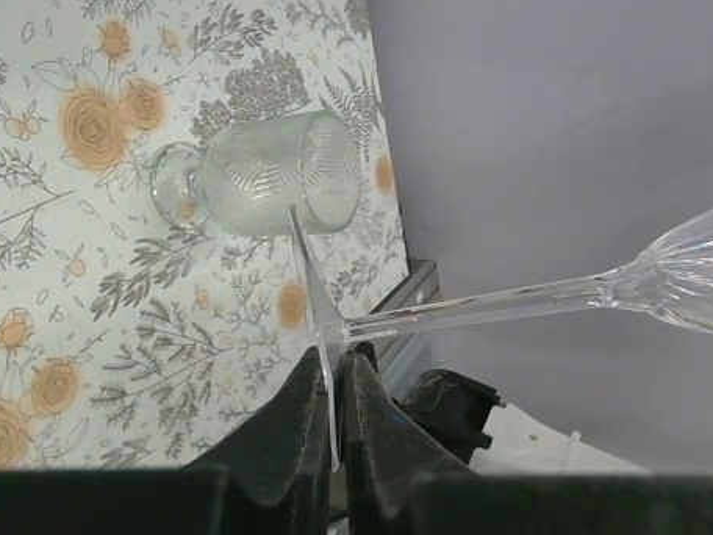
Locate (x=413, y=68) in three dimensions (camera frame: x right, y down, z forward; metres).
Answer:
(0.063, -0.219, 0.685)

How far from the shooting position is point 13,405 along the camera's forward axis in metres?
0.294

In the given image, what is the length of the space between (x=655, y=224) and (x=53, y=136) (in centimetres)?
56.6

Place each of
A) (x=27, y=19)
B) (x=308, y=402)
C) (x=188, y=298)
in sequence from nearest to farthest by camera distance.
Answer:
(x=308, y=402)
(x=27, y=19)
(x=188, y=298)

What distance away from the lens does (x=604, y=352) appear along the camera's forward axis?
72.1 cm

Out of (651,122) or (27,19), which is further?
(651,122)

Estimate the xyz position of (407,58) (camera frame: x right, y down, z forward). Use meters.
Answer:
(0.056, -0.229, 0.683)

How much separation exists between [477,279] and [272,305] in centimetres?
34.8

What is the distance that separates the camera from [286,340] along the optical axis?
503mm

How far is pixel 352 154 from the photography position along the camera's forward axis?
0.361m

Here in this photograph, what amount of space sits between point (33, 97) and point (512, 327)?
60.3cm

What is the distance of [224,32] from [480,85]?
32.2 centimetres

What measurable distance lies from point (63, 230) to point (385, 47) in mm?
468

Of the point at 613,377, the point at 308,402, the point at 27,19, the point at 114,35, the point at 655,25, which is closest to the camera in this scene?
the point at 308,402

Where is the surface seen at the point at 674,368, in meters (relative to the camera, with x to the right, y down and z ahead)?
(0.357, 0.114, 0.688)

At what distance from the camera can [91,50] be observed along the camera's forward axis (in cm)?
33.7

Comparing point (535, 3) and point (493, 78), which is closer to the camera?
point (535, 3)

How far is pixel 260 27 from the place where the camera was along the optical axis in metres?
0.471

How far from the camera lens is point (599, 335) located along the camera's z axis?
0.715 meters

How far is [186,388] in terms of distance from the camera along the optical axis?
0.401 metres

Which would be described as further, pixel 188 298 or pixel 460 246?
pixel 460 246

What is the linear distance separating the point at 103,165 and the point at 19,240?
0.067 m

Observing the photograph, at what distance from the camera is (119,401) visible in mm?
352
